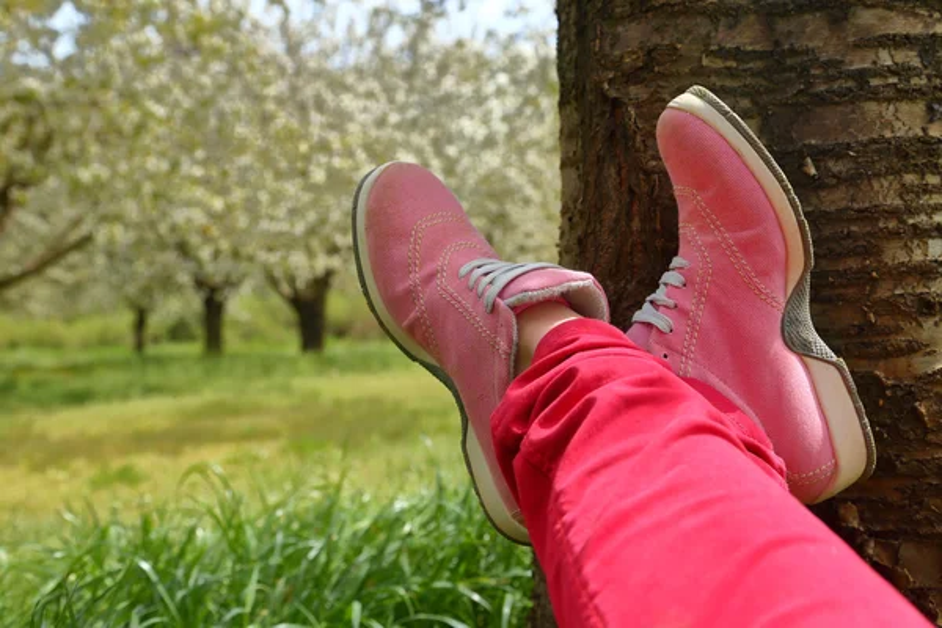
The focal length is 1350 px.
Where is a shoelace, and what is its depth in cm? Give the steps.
Position in the image: (495, 277)
Edge pixels: (460, 278), (554, 264)
Span in the image = √((554 − 460)² + (278 − 264)²) = 95 px
Actual span ≈ 6.1 cm
Depth = focal length × actual span ÷ span in the image = 1350 × 6.1 ÷ 95 = 86.7 cm
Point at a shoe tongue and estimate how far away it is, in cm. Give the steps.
Position in the image: (558, 288)
Edge pixels: (504, 286), (605, 299)
Span in the image = √((605 − 504)² + (299 − 286)²) = 102 px
Actual span ≈ 6.0 cm
Depth = focal length × actual span ÷ span in the image = 1350 × 6.0 ÷ 102 = 79.4 cm
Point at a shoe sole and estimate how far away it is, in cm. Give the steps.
Position in the image: (798, 294)
Edge pixels: (701, 87), (864, 476)
Span in the image = √((864 − 701)² + (476 − 87)²) = 422 px
Actual span ≈ 25.4 cm
Depth = focal length × actual span ÷ span in the image = 1350 × 25.4 ÷ 422 = 81.3 cm
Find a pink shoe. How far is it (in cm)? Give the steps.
Position in the image: (751, 300)
Edge pixels: (679, 99), (823, 498)
Span in the image = √((823 − 679)² + (498 − 99)²) = 424 px
Actual span ≈ 25.8 cm
Depth = focal length × actual span ÷ span in the image = 1350 × 25.8 ÷ 424 = 82.1 cm
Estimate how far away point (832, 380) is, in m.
0.806
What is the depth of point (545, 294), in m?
0.796
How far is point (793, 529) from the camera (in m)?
0.574
